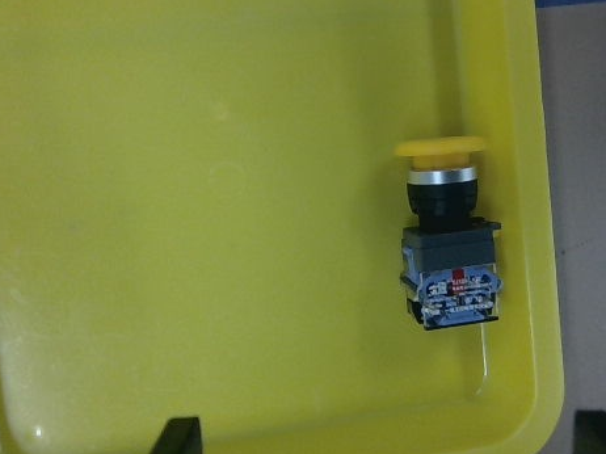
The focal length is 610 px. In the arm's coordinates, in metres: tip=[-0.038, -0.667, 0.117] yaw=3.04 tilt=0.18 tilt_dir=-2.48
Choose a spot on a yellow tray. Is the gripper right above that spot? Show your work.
Yellow tray: at (180, 155)
Going straight down, the gripper lands at: (333, 342)
Gap right in the picture ≈ -0.064 m
Gap up in the picture ≈ 0.084 m
Picture right, in the arm's axes = (cos(yaw), sin(yaw)) = (cos(3.04), sin(3.04)) = (-0.995, 0.101)
Picture up, in the arm's axes = (-sin(yaw), cos(yaw)) = (-0.101, -0.995)
Move = gap right * picture right + gap up * picture up = -0.064 * (-0.995, 0.101) + 0.084 * (-0.101, -0.995) = (0.055, -0.090) m
Target = tip + move = (-0.038, -0.667) + (0.055, -0.090) = (0.017, -0.757) m
Distance to move = sqrt(0.055^2 + (-0.090)^2) = 0.105 m
Lined up (within 0.02 m)? 0.105 >= 0.02, so no
